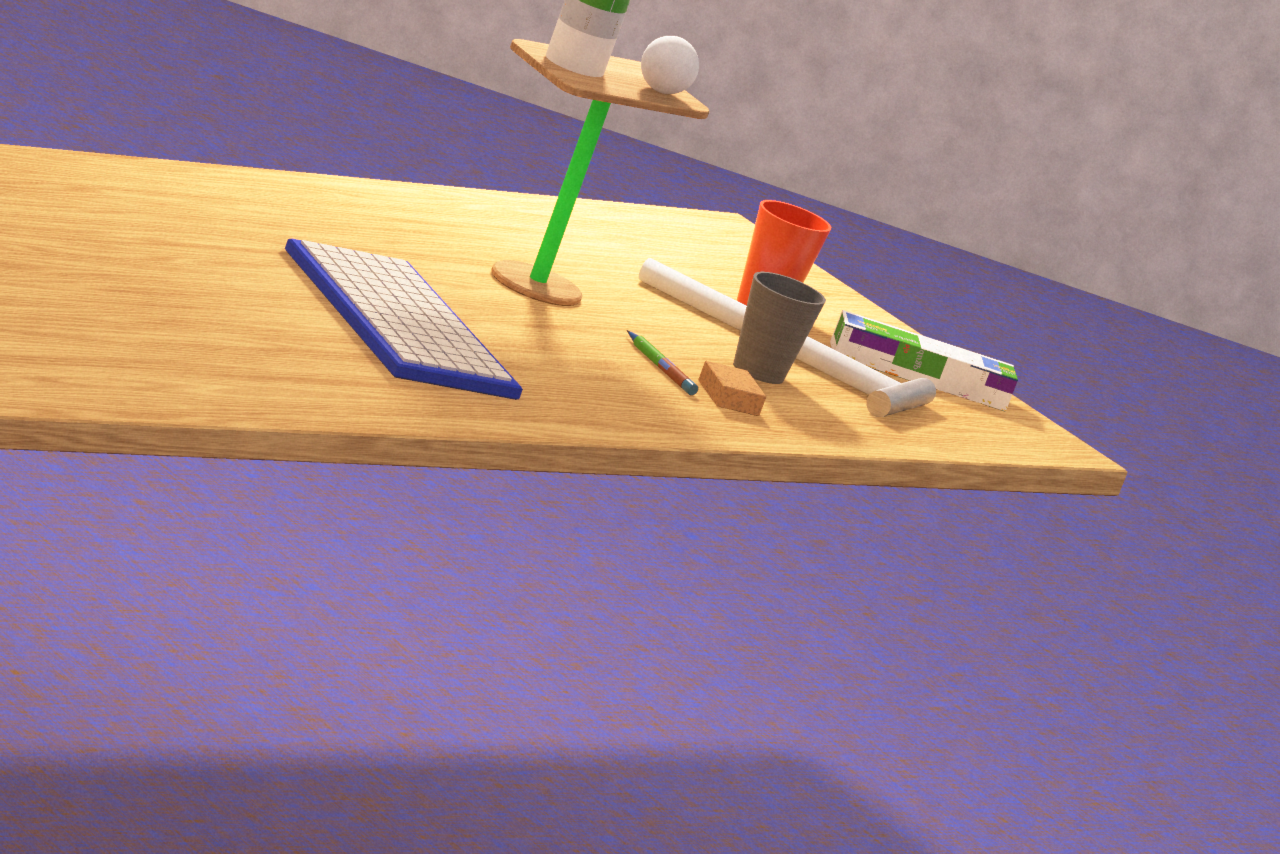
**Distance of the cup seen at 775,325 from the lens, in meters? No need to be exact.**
I'd say 4.9 metres.

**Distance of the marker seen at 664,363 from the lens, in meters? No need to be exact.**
I'd say 4.8 metres.

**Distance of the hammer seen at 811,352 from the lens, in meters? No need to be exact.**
I'd say 5.0 metres.

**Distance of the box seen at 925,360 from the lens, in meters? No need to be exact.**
I'd say 5.1 metres.

